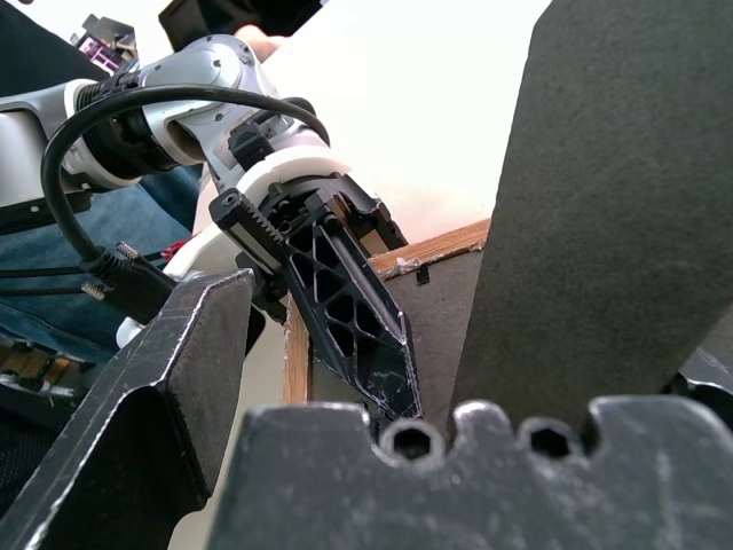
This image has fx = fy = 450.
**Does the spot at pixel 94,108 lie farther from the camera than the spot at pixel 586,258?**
yes

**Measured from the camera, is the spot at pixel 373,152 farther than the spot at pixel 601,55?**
yes

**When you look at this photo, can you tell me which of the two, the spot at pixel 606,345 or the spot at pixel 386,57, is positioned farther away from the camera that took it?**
spot at pixel 386,57

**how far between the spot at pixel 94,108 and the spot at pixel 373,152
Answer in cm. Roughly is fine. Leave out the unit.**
19

